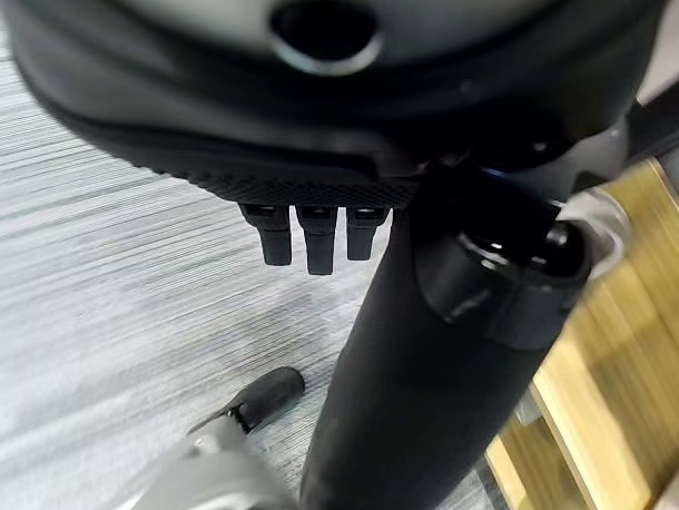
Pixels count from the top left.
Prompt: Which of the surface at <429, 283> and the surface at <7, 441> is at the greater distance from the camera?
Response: surface at <7, 441>

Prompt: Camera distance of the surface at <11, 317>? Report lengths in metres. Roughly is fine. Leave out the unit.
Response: 0.51

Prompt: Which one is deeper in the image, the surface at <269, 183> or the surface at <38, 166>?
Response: surface at <38, 166>

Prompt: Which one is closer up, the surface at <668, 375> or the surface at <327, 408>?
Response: surface at <327, 408>

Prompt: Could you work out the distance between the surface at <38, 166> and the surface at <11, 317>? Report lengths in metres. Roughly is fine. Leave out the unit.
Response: 0.24

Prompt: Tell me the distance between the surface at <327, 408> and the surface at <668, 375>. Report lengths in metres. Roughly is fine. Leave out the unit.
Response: 0.45

